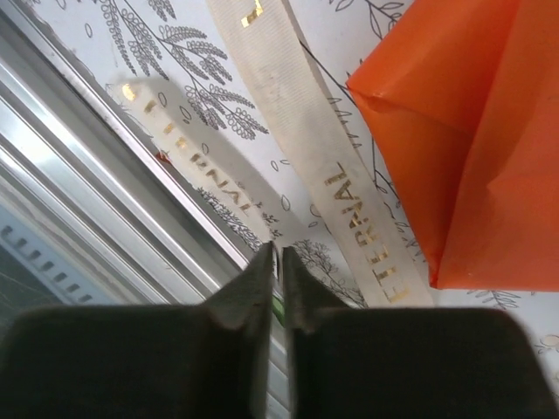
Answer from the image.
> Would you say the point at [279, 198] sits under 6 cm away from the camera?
No
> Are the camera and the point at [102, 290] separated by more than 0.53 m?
No
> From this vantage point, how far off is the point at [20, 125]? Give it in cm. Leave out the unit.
16.5
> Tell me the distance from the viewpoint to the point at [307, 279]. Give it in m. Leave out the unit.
0.105
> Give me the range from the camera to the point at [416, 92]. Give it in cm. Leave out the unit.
9.1
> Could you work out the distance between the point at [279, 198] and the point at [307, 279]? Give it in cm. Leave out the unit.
4.9
